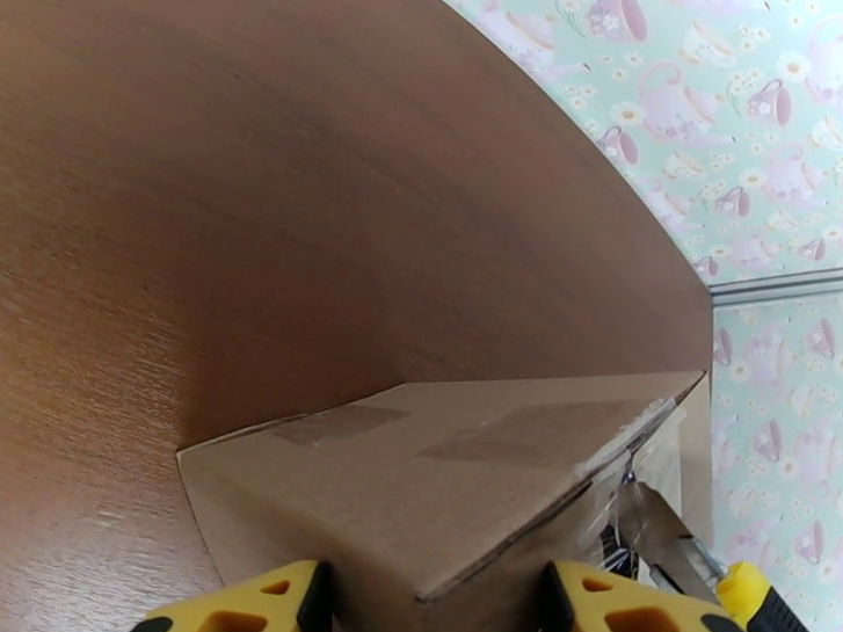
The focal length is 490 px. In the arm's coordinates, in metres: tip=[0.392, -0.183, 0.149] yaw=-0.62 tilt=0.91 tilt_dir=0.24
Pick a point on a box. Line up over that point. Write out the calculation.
Box: pixel (440, 494)
Spot straight below the gripper: (235, 485)
Offset right in the image ≈ 0.000 m
Offset up in the image ≈ 0.017 m
Image right, in the arm's axes = (cos(yaw), sin(yaw)) = (cos(-0.62), sin(-0.62)) = (0.814, -0.581)
Image up, in the arm's axes = (-sin(yaw), cos(yaw)) = (0.581, 0.814)
Move = offset right × image right + offset up × image up = 0.000 × (0.814, -0.581) + 0.017 × (0.581, 0.814) = (0.010, 0.014) m
Target = tip + move = (0.392, -0.183) + (0.010, 0.014) = (0.402, -0.169) m
Length of the move = √(0.010² + 0.014²) = 0.017 m
Lined up before the move (within 0.02 m)? 0.017 < 0.02, so yes
